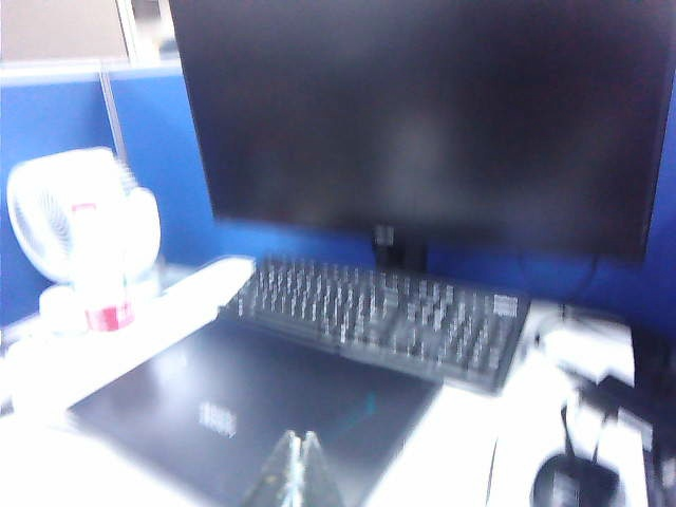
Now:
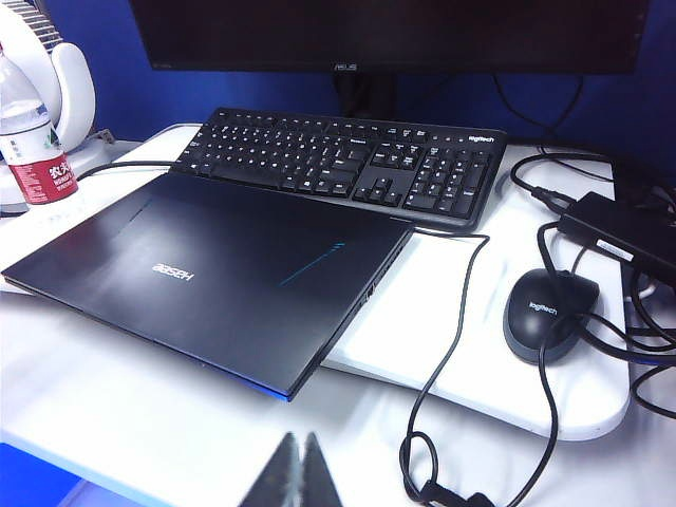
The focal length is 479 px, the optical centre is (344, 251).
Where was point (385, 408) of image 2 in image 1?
out of view
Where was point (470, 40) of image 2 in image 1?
[492, 219]
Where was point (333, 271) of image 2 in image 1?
[364, 431]
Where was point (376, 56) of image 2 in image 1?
[409, 225]
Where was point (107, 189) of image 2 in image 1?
[161, 324]
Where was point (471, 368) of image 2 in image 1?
out of view
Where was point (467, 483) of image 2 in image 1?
out of view
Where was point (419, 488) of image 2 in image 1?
out of view
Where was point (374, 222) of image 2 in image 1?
[404, 379]
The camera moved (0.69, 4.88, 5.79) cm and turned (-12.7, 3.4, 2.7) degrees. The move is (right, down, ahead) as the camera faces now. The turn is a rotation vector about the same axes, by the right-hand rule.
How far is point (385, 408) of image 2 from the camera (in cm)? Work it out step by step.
In image 1: out of view, so can't triangulate
Depth ≈ 39.9 cm
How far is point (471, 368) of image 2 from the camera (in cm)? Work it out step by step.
In image 1: out of view, so can't triangulate
Depth ≈ 36.7 cm
